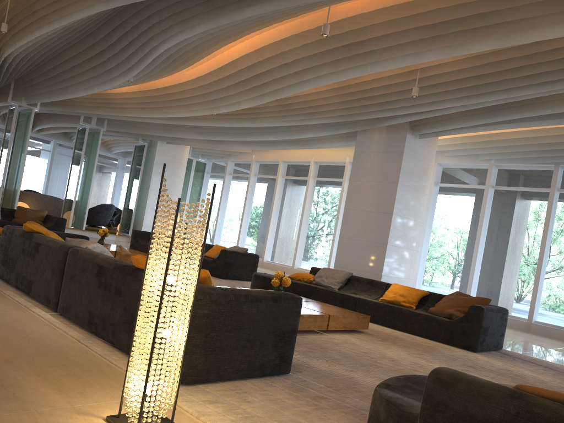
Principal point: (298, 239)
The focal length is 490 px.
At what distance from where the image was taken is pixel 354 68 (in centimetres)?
720

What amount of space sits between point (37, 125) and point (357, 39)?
638 inches

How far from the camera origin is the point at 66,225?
49.3 feet

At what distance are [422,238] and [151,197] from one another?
30.3 feet

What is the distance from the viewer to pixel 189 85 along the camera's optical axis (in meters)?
10.6

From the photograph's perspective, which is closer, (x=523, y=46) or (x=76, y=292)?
(x=76, y=292)

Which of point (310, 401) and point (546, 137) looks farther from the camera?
point (546, 137)

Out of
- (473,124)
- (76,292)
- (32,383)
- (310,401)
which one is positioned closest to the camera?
(32,383)

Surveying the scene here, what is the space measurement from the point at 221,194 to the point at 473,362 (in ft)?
44.4

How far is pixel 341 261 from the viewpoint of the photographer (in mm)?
10467

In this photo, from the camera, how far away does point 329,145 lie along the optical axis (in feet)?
40.1

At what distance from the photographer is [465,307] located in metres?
6.59

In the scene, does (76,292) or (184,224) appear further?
(76,292)

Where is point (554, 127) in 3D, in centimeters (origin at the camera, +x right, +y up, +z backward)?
(485, 212, -925)

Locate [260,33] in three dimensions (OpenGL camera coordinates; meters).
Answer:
(-0.58, 3.14, -7.45)

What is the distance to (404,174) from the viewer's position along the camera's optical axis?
389 inches

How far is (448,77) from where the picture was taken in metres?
7.33

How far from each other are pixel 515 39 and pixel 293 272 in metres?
10.2

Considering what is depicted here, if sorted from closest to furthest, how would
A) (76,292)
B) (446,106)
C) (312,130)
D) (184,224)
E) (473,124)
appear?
1. (184,224)
2. (76,292)
3. (446,106)
4. (473,124)
5. (312,130)

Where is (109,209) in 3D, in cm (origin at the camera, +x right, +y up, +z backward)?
(-734, 119, -1892)

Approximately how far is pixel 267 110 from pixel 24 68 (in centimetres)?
584

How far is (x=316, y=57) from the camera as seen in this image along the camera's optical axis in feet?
24.4

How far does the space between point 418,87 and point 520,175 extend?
456cm
